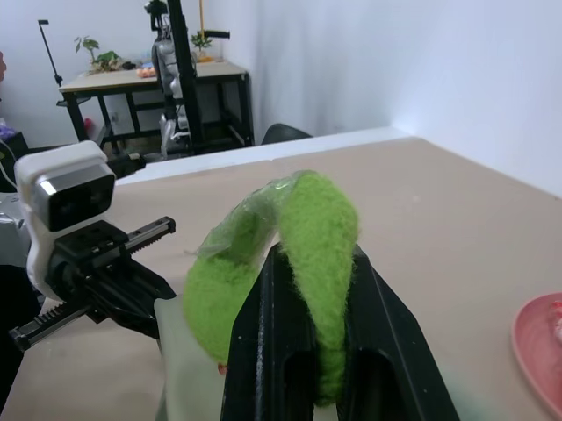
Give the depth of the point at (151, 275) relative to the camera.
~23.0 centimetres.
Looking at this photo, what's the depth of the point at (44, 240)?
~21.4 centimetres.
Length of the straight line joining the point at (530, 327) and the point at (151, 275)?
~34.9 centimetres.
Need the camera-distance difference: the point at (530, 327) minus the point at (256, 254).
~21.2 centimetres.
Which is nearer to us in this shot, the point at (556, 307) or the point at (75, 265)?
The point at (75, 265).
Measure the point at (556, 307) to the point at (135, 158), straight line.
~41.9 centimetres.
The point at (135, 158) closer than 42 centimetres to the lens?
Yes.
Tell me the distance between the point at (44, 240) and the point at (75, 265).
~2.9 centimetres.
